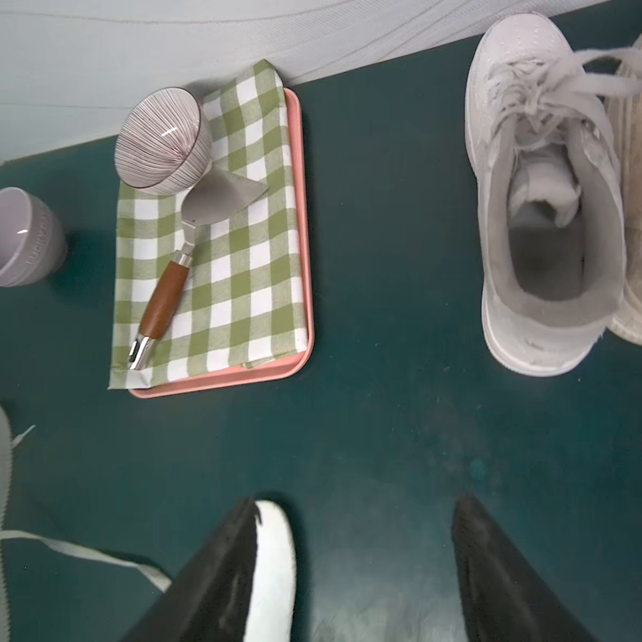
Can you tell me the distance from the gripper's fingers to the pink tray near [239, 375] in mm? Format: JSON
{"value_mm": 277}
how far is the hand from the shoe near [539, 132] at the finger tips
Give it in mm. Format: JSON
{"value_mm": 221}
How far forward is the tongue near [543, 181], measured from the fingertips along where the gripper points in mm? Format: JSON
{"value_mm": 162}
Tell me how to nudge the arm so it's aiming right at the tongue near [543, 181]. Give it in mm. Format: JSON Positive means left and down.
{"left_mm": -117, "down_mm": -59}
